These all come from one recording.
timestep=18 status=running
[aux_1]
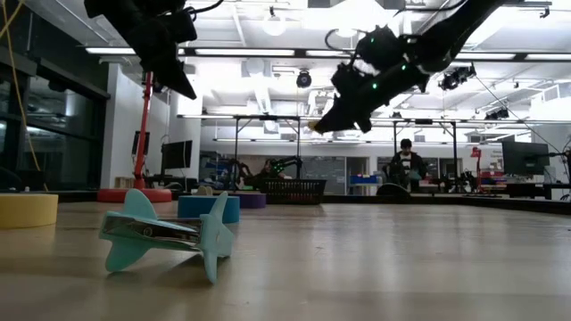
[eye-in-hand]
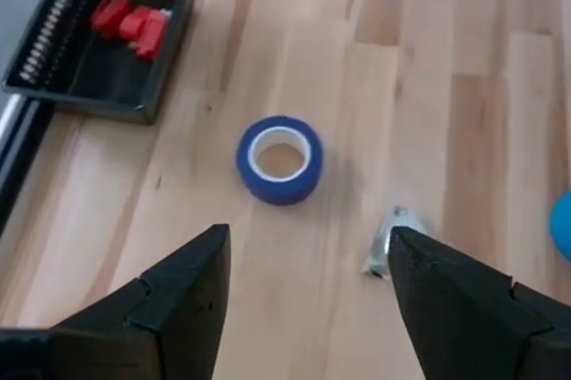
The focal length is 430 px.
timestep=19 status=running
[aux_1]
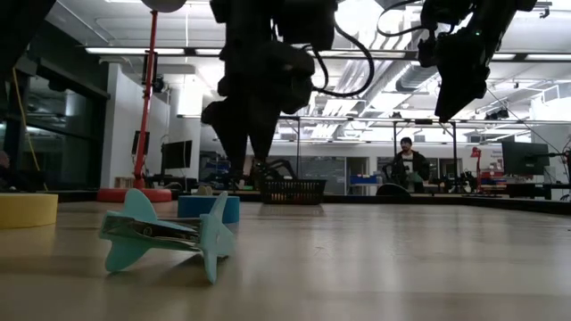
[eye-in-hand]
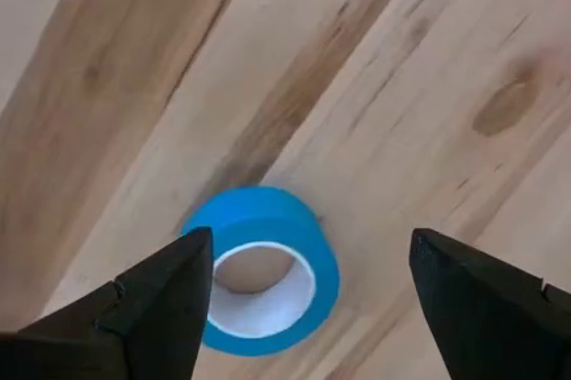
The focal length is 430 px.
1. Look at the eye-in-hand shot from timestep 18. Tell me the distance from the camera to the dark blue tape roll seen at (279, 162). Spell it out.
three hundred twenty-seven millimetres
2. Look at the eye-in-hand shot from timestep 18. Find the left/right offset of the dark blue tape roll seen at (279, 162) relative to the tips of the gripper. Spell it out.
six millimetres to the left
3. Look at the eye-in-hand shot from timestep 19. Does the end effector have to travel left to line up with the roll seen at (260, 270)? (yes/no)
yes
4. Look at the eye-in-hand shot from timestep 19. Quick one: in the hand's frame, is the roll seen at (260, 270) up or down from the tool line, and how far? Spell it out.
forty-one millimetres down
